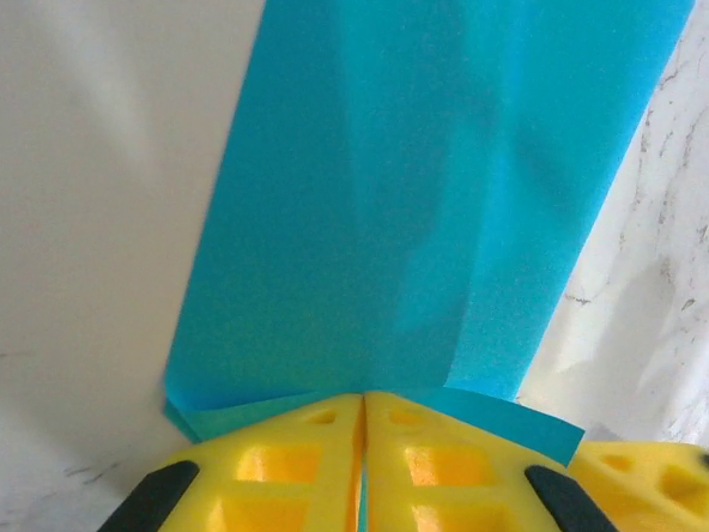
At what distance from the camera does the spot at pixel (474, 91) appear? Round it.
8 cm
What's the distance to the spot at pixel (335, 374) from the camera position? Round it.
8 cm
How far away does the spot at pixel (376, 301) sit from the point where this was shot? Round it.
8 cm
What depth would a depth sensor at the camera report for the spot at pixel (334, 284)? Round it.
8 cm
which of the spot at pixel (398, 391) and the spot at pixel (290, 419) does the camera see from farther away
the spot at pixel (398, 391)
From the camera, how far is the spot at pixel (511, 25)? Round it.
8 cm
How far apart are the spot at pixel (398, 391) and the spot at pixel (334, 284) in real space, point to point? Round it.
3 cm
